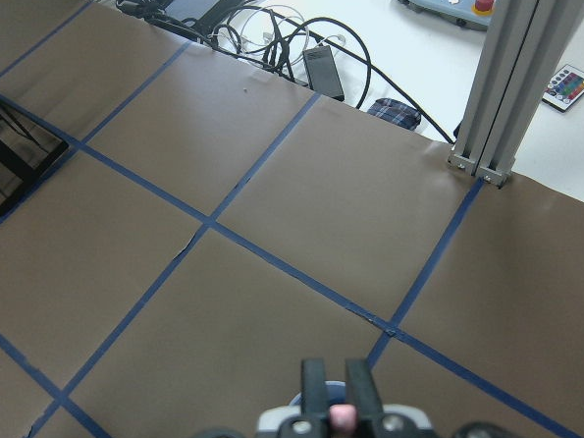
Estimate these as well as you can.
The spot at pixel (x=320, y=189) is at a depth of 55.0cm.
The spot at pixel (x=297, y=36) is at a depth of 75.9cm.
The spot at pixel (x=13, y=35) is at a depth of 79.0cm.
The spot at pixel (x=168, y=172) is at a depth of 59.5cm.
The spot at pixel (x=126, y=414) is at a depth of 45.1cm.
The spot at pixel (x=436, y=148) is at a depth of 55.5cm.
